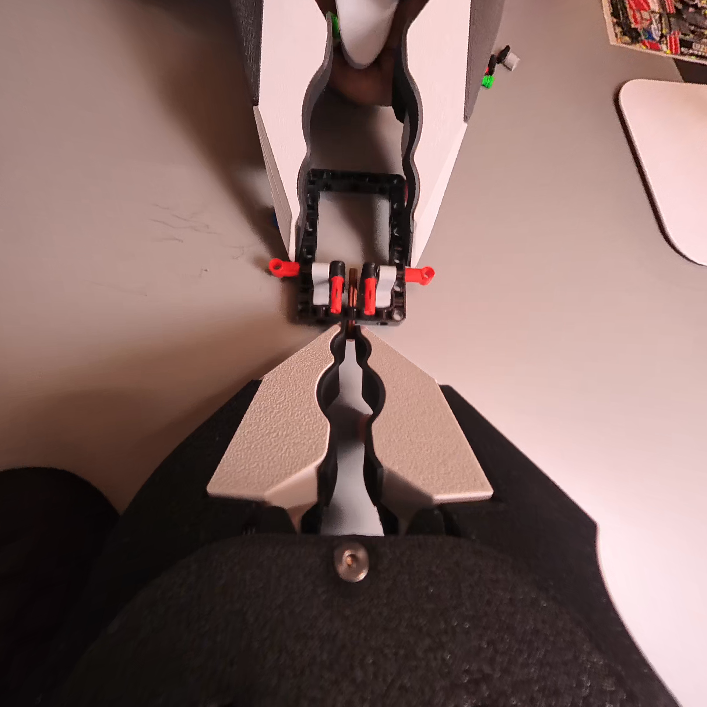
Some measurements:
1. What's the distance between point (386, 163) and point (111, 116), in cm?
It comes to 16.6 cm.
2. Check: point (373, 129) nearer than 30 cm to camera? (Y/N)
Y.
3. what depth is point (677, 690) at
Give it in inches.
5.7 in or so.
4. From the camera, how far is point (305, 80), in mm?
I'd estimate 120 mm.
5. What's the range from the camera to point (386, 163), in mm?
Point (386, 163) sits about 194 mm away.
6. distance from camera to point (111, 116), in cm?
17.4 cm, roughly.
